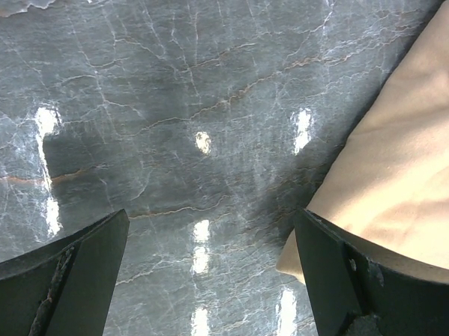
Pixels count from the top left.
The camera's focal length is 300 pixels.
how far is the hand from the tan cloth at (383,191) at the finger tips
10.6 centimetres
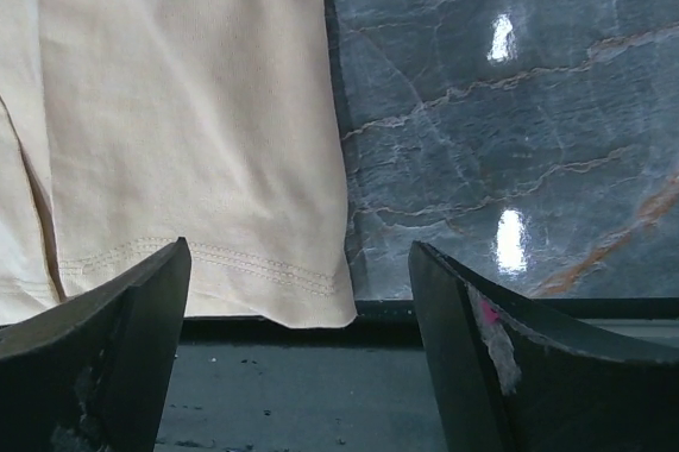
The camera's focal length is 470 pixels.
how far is the hand from the tan cloth at (136,42) at the finger tips
9.9 centimetres
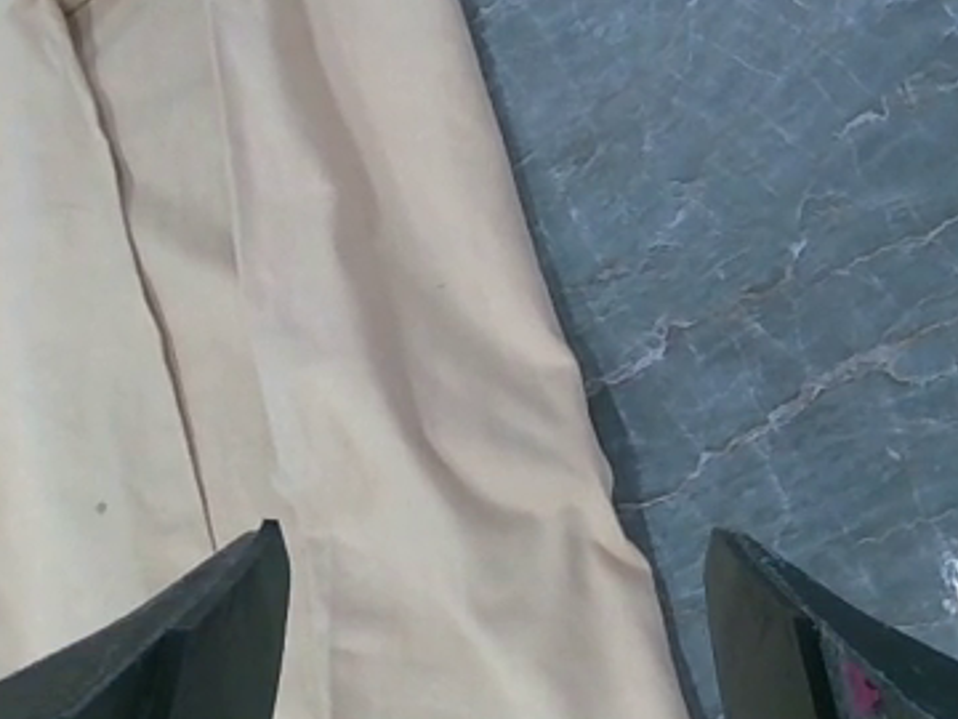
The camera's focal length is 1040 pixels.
how far is the hand from the tan cloth at (214,286) at the finger tips
25.5 centimetres
